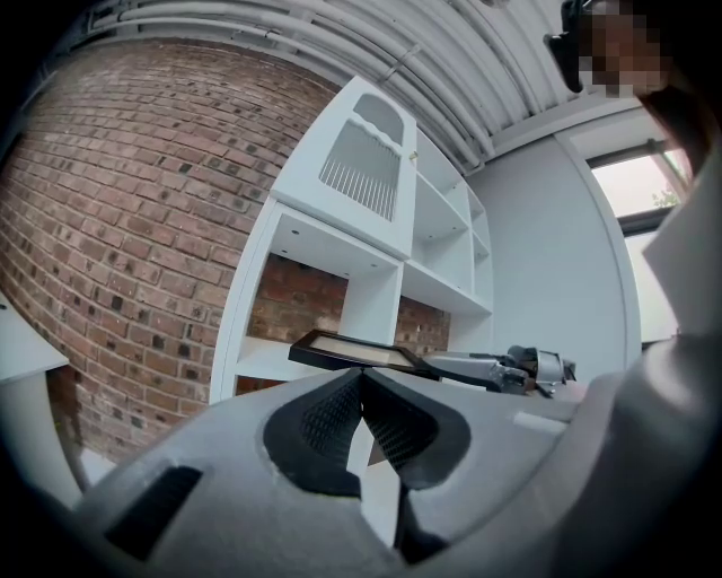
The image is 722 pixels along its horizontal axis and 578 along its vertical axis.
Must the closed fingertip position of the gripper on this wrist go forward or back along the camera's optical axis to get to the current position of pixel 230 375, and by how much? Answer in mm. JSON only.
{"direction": "forward", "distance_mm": 70}

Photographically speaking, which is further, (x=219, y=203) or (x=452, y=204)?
(x=452, y=204)

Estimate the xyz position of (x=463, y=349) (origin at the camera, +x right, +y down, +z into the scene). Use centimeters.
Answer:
(54.9, 34.0, 81.3)

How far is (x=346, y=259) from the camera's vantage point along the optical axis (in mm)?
389

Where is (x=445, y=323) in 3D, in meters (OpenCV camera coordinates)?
(0.531, 0.234, 1.010)

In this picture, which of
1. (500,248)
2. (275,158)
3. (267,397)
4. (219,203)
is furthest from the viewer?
(500,248)

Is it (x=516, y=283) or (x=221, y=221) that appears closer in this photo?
(x=221, y=221)

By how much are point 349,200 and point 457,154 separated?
1.495m

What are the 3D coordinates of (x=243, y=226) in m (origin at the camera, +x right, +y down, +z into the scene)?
(-0.372, -0.190, 0.456)

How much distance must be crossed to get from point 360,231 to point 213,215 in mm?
479

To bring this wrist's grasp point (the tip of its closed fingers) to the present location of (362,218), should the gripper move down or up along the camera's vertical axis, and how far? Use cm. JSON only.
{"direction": "up", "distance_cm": 18.2}

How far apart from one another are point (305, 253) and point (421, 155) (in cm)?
71.9

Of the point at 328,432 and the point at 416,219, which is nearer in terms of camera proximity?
the point at 328,432

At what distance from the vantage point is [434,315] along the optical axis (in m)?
0.951

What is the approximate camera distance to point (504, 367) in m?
0.129

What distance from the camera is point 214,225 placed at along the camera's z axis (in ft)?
1.337

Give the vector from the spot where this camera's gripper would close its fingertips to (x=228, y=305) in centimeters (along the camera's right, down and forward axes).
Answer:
(-18.3, -2.9, 8.1)

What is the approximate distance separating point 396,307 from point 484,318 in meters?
0.704

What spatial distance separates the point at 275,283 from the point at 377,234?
364mm

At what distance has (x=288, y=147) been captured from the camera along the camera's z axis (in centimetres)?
54.8

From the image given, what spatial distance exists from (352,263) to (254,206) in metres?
0.399

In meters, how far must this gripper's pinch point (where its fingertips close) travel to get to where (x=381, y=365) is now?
0.065

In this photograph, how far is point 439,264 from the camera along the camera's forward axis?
0.752 metres

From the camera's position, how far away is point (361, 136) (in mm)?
349

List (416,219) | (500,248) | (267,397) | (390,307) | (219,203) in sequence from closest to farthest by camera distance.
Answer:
(267,397), (390,307), (219,203), (416,219), (500,248)

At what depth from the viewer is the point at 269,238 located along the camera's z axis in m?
0.230

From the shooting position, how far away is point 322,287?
1.929 feet
